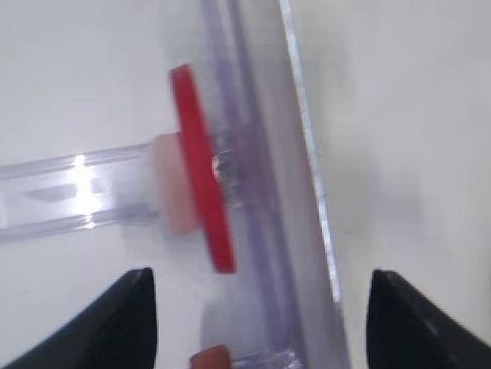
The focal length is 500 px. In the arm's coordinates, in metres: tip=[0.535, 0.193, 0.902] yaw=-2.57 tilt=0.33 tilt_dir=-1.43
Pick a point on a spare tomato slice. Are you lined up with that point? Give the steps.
Spare tomato slice: pixel (202, 197)
Where the gripper would land: (241, 245)
Gap right in the image ≈ -0.013 m
Gap up in the image ≈ 0.018 m
Image right, in the arm's axes = (cos(yaw), sin(yaw)) = (cos(-2.57), sin(-2.57)) = (-0.841, -0.541)
Image up, in the arm's axes = (-sin(yaw), cos(yaw)) = (0.541, -0.841)
Move = gap right · image right + gap up · image up = -0.013 · (-0.841, -0.541) + 0.018 · (0.541, -0.841) = (0.021, -0.008) m
Goal = tip + move = (0.535, 0.193) + (0.021, -0.008) = (0.556, 0.185) m
Length of the move = √(0.021² + (-0.008)²) = 0.022 m
Lined up (within 0.02 m)? 0.022 ≥ 0.02, so no
